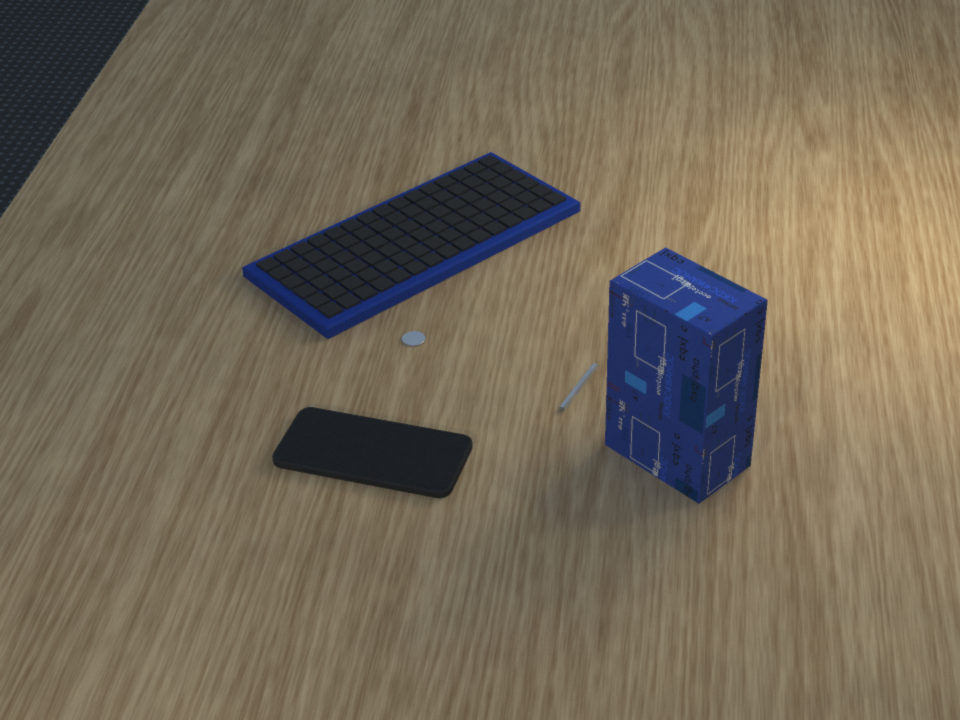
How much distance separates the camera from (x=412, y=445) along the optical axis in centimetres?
125.1

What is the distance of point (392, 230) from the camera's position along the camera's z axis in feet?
4.859

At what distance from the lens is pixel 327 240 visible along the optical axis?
1.471 metres

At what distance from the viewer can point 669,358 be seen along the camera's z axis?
45.22 inches

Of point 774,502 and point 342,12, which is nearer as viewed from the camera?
point 774,502

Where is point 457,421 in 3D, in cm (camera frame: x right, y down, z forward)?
(-1.8, 5.0, 128.5)

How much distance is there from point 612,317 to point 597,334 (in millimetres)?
197

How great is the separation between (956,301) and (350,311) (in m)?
0.532

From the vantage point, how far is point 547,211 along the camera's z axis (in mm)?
1505

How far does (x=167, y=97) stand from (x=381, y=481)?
693 millimetres

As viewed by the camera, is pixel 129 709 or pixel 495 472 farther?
pixel 495 472

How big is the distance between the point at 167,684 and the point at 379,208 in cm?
58.0

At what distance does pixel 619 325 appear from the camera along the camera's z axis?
1175 millimetres

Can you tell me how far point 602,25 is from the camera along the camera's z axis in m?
1.846

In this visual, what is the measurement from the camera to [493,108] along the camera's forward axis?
1.696 m

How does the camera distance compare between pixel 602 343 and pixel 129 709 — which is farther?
pixel 602 343

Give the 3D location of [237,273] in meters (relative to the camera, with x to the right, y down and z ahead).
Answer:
(-0.223, -0.079, 1.462)
